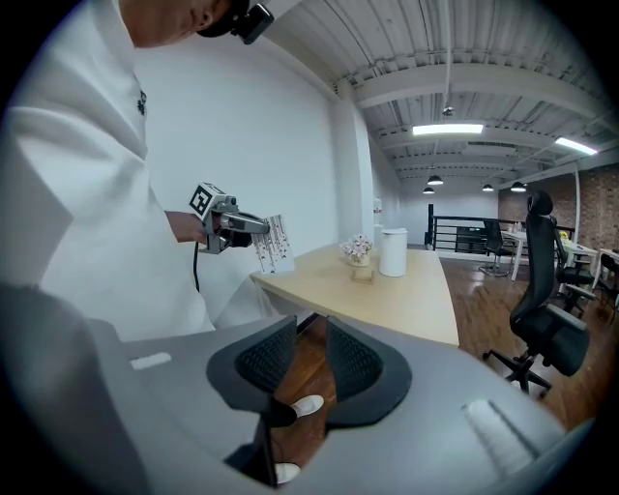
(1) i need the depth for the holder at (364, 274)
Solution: 72 cm
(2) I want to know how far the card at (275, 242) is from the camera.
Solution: 32 cm
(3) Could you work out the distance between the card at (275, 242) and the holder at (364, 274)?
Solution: 56 cm
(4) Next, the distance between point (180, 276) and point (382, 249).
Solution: 99 cm
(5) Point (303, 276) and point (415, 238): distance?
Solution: 543 cm
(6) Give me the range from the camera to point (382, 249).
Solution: 70 cm
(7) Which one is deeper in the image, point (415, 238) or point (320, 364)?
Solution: Point (415, 238)
